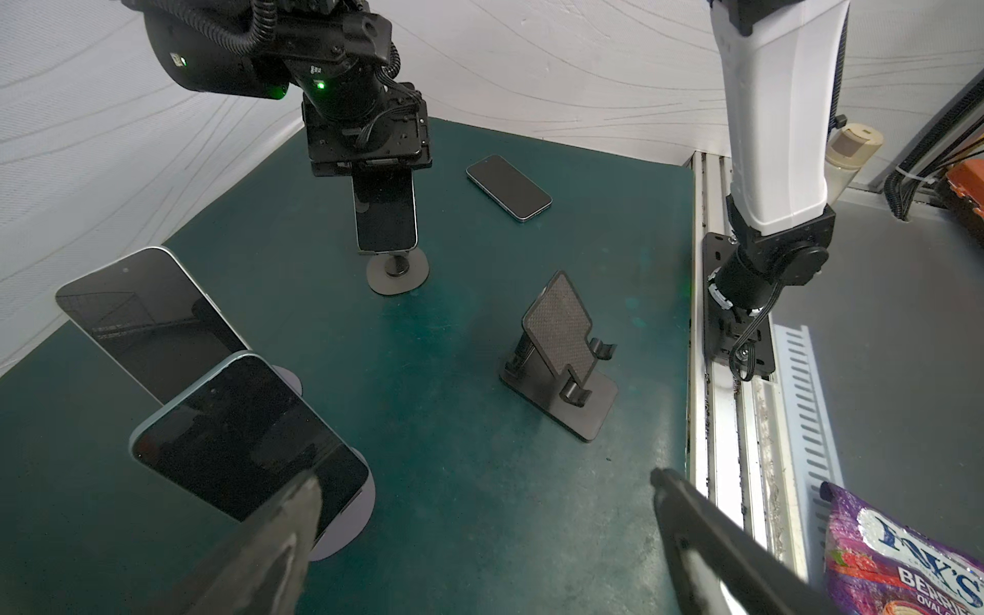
**If the photo were flipped horizontally, which side would the teal phone at (237, 434) be on, left or right?
[a] left
[b] right**
[b] right

**Which half of the photo would you search to find the teal phone at (237, 434), right or left?
[a] right
[b] left**
[b] left

